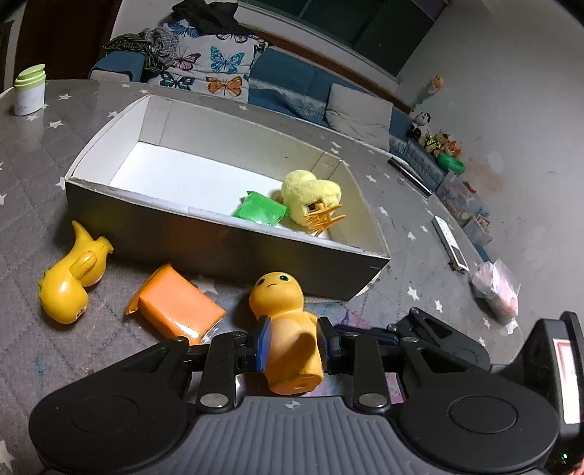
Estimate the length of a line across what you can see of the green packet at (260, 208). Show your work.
Real span ≈ 4.8 cm
Edge pixels: (240, 202), (284, 217)
Span in pixels = √((284 − 240)² + (217 − 202)²) = 46 px
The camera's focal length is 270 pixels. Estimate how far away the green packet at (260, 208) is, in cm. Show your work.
Distance = focal length × real span / span in pixels = 270 × 4.8 / 46 = 28.2 cm
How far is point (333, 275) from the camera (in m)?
0.244
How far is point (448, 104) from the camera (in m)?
2.010
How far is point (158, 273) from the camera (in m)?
0.182
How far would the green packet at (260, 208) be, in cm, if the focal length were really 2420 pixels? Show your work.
Distance = focal length × real span / span in pixels = 2420 × 4.8 / 46 = 252.5 cm
